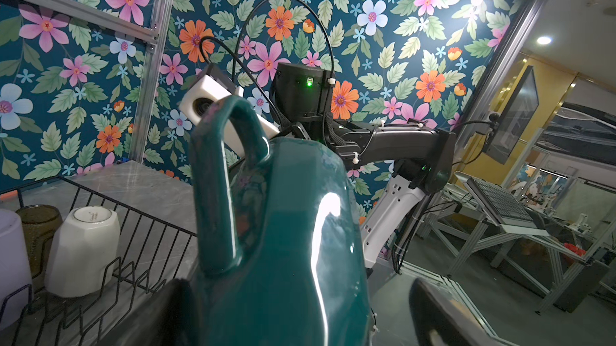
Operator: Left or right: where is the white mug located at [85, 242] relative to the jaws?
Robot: Left for the white mug located at [85, 242].
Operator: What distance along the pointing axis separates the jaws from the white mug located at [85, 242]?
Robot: Still 19.1 centimeters.
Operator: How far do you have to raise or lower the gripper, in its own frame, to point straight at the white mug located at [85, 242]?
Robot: It's 15.9 centimeters down in the gripper's frame.
